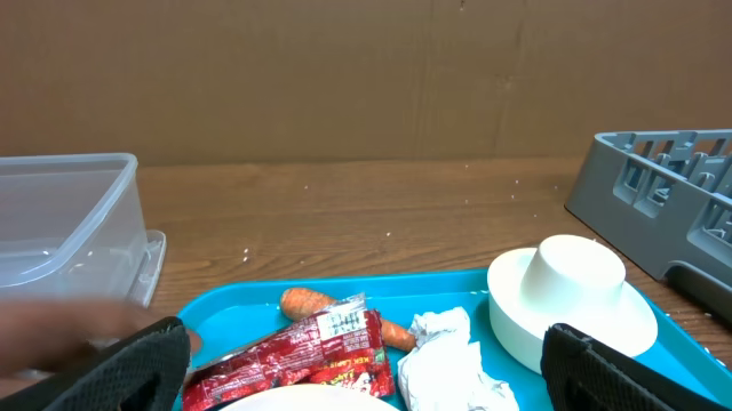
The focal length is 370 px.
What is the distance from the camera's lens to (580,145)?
68.7 cm

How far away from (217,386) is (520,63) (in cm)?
60.4

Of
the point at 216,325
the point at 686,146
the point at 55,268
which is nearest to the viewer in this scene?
the point at 55,268

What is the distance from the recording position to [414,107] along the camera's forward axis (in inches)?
23.68

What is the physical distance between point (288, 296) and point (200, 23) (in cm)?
40.8

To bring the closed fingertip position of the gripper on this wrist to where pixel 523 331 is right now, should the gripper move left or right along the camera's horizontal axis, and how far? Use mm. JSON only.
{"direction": "right", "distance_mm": 111}

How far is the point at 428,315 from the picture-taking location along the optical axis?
279 mm

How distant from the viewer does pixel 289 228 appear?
0.450m

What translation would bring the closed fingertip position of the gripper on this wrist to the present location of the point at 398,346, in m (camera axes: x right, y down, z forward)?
(0.026, 0.075, 0.194)

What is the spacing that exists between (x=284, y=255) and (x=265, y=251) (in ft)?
0.073

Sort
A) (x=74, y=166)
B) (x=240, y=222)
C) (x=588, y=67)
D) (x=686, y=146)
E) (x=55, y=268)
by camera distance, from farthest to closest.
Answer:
(x=588, y=67) → (x=686, y=146) → (x=240, y=222) → (x=74, y=166) → (x=55, y=268)

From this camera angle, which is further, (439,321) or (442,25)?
(442,25)

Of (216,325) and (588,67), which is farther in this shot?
(588,67)

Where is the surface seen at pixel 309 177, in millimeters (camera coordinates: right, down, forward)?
(-89, -45, 575)

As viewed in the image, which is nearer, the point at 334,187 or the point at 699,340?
the point at 699,340

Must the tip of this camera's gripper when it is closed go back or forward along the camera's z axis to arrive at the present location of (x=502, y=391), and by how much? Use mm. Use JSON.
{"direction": "forward", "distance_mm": 138}

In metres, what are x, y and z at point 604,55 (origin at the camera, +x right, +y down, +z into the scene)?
(0.392, -0.250, 0.607)

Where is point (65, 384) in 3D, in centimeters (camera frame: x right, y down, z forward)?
(-4.9, 2.9, 6.0)

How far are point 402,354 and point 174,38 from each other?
1.638ft

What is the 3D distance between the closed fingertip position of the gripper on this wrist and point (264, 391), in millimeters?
172

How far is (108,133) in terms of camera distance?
0.551 metres

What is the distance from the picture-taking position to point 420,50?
1.830 feet

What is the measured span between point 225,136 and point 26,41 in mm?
267

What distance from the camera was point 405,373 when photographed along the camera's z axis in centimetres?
25.0

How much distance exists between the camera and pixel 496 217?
0.488 m

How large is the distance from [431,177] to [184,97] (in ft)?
1.281

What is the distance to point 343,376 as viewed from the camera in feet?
0.852
